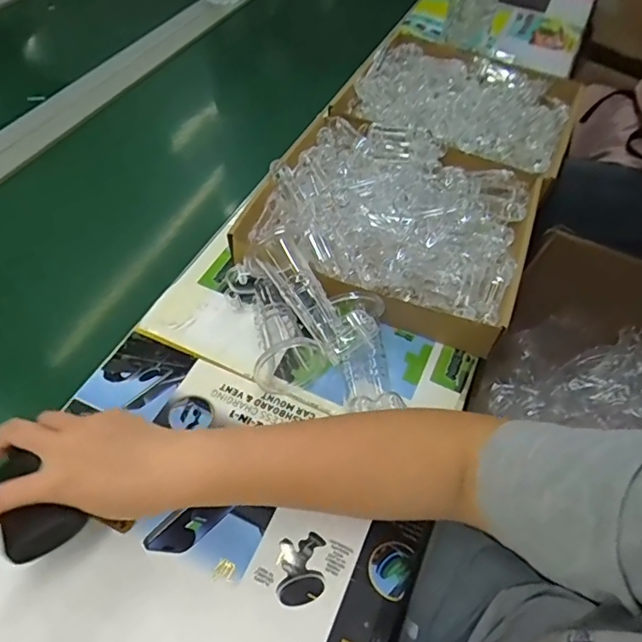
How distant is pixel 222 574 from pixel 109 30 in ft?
5.07

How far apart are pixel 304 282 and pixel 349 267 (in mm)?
85

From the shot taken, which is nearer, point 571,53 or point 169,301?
point 169,301

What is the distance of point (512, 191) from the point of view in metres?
0.65

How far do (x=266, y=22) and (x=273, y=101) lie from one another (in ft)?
0.56

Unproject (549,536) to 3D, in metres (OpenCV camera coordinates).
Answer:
(0.134, 0.126, 0.304)

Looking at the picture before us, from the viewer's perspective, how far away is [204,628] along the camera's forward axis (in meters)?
0.39

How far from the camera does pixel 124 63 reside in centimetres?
96.9

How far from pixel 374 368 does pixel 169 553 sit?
0.24 m

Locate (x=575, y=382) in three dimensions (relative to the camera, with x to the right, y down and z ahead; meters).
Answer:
(0.363, 0.088, 0.741)

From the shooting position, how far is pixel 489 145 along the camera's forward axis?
28.24 inches

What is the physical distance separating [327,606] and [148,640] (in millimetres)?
133

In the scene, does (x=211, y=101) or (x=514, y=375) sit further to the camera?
(x=211, y=101)

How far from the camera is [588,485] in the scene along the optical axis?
284 millimetres

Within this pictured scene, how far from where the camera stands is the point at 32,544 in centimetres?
35.7

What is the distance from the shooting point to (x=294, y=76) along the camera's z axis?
1.29 m

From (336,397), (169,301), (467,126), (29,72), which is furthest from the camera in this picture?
(29,72)

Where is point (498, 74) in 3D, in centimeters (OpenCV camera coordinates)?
(29.5, -40.9, 85.9)

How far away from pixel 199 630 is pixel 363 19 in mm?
1773

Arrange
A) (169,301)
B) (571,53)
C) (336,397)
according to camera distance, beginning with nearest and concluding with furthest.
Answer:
(336,397)
(169,301)
(571,53)

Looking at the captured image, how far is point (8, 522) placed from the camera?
1.193ft

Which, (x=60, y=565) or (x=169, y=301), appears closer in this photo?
(x=60, y=565)

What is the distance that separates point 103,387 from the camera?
1.637 ft
